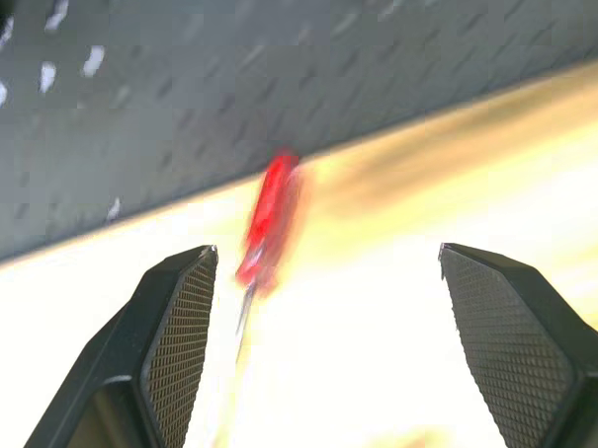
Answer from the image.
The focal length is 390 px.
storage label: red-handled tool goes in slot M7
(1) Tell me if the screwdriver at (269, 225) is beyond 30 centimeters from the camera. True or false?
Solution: False
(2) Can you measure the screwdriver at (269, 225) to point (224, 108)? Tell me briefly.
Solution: Around 6.9 centimeters.
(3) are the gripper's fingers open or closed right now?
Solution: they're open, with a wide gap between them.
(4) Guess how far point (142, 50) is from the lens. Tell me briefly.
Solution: Roughly 17.3 centimeters.
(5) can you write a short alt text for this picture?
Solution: a blurry red-handled tool with a thin shaft lies on a bright surface, with two gripper fingers in the foreground.
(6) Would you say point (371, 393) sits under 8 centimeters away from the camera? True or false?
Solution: False
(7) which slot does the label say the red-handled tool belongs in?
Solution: it goes in slot M7.
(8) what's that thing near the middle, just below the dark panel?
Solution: a red-handled tool, likely a screwdriver
